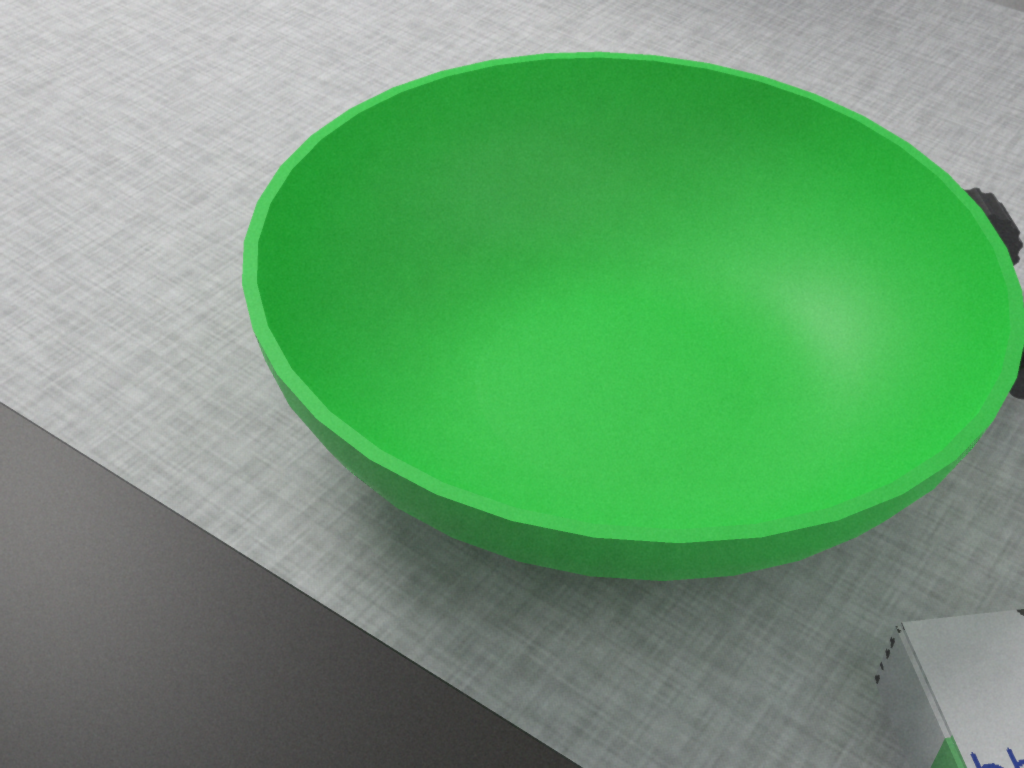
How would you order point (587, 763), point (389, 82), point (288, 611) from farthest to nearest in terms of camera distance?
1. point (389, 82)
2. point (587, 763)
3. point (288, 611)

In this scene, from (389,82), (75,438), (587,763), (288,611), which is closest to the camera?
(288,611)

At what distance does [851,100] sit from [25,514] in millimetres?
288

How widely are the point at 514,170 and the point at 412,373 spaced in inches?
2.71

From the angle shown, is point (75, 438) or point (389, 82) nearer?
point (75, 438)

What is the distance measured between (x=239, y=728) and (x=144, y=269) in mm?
172

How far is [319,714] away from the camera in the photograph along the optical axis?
19.4 centimetres

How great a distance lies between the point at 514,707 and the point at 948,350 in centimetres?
12.4

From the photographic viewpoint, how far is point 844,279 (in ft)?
1.037

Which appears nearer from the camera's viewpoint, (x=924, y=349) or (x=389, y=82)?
(x=924, y=349)

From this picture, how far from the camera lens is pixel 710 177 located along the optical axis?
0.338m

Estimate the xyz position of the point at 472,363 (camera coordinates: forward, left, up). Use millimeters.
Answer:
(307, 9, 5)

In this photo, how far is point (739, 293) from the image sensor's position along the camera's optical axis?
12.88 inches

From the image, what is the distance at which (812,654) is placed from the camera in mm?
255

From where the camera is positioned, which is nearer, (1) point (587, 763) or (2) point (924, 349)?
(1) point (587, 763)

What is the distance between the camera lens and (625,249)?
1.106 ft

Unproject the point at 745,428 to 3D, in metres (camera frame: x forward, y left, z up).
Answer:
(0.294, -0.053, -0.010)

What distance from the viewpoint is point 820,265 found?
32.1 cm

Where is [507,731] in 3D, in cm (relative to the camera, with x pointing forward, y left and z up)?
(19.3, 0.1, -5.2)

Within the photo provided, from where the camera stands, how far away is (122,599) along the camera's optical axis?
0.683ft

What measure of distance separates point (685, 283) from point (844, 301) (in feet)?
0.133

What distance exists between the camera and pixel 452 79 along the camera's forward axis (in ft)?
1.065

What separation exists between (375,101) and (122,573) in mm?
145
